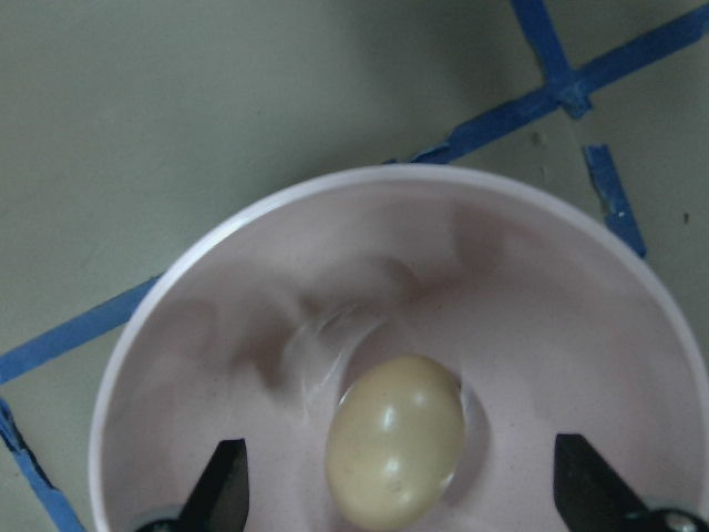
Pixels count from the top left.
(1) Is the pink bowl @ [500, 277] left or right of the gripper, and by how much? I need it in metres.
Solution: Right by 0.032 metres
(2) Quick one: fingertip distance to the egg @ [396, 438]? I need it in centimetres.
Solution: 0.9 centimetres
